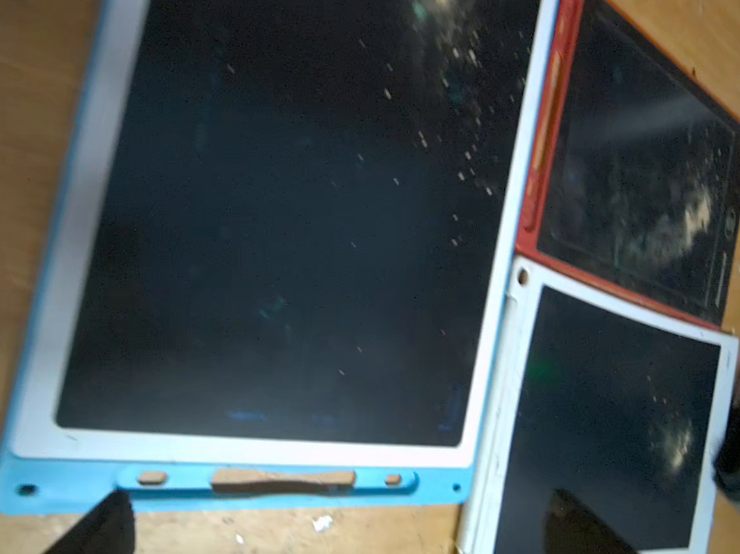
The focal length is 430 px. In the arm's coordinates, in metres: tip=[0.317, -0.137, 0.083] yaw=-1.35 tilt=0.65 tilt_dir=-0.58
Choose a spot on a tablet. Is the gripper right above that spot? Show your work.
Tablet: pixel (273, 284)
Spot straight below the gripper: (232, 407)
Offset right in the picture ≈ 0.015 m
Offset up in the picture ≈ 0.042 m
Picture right, in the arm's axes = (cos(yaw), sin(yaw)) = (cos(-1.35), sin(-1.35)) = (0.219, -0.976)
Picture up, in the arm's axes = (-sin(yaw), cos(yaw)) = (0.976, 0.219)
Move = offset right · picture right + offset up · picture up = 0.015 · (0.219, -0.976) + 0.042 · (0.976, 0.219) = (0.044, -0.005) m
Goal = tip + move = (0.317, -0.137) + (0.044, -0.005) = (0.361, -0.142) m
Length of the move = √(0.044² + (-0.005)²) = 0.044 m
Lined up (within 0.02 m)? 0.044 ≥ 0.02, so no
